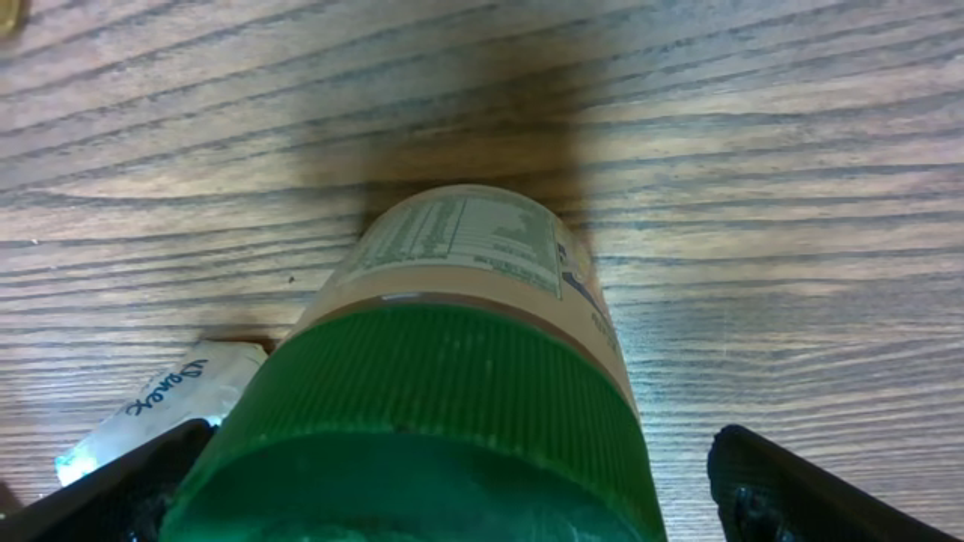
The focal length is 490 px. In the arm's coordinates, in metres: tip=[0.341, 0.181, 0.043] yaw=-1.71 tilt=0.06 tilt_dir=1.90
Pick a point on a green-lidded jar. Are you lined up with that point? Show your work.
Green-lidded jar: at (433, 422)
Going straight down, the gripper lands at: (487, 314)
Gap right in the image ≈ -0.001 m
Gap up in the image ≈ 0.038 m, ignoring height (the point only appears below the landing spot because of the viewpoint)
Image right, in the arm's axes = (cos(yaw), sin(yaw)) = (cos(-1.71), sin(-1.71)) = (-0.139, -0.990)
Image up, in the arm's axes = (-sin(yaw), cos(yaw)) = (0.990, -0.139)
Move = gap right × image right + gap up × image up = -0.001 × (-0.139, -0.990) + 0.038 × (0.990, -0.139) = (0.038, -0.004) m
New position = tip + move = (0.341, 0.181) + (0.038, -0.004) = (0.379, 0.177) m
Distance to move = √(0.038² + (-0.004)²) = 0.038 m
Lined up (within 0.02 m)? 0.038 ≥ 0.02, so no
